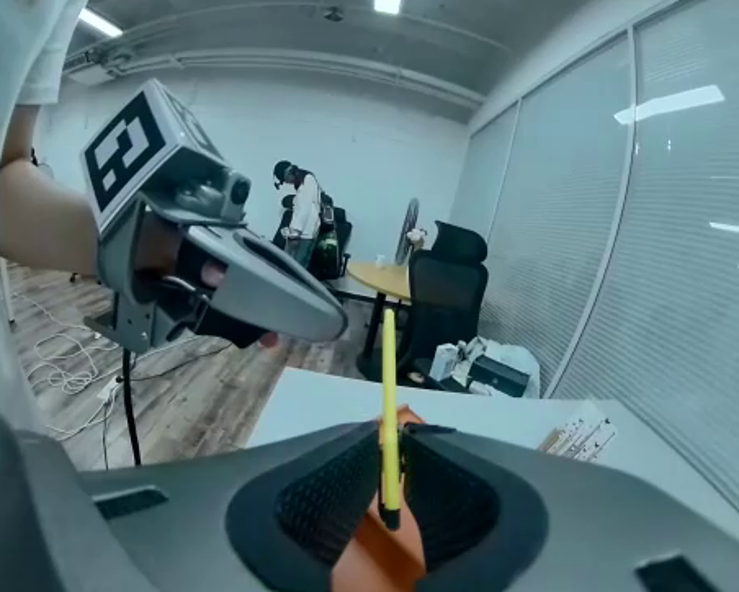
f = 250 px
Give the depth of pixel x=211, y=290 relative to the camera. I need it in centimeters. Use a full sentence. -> The depth of pixel x=211, y=290 is 12.1 centimeters.
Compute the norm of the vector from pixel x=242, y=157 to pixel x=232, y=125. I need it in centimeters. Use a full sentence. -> The segment joining pixel x=242, y=157 and pixel x=232, y=125 has a length of 51.3 centimeters.
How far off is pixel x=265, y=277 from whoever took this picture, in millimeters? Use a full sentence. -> From where the picture was taken, pixel x=265, y=277 is about 120 millimeters away.
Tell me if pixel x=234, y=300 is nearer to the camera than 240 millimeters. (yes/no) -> yes
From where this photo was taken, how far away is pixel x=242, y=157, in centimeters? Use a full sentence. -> The distance between the lens and pixel x=242, y=157 is 281.3 centimeters.
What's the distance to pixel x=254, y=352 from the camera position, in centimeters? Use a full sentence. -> Seen from the camera, pixel x=254, y=352 lies at a depth of 172.9 centimeters.
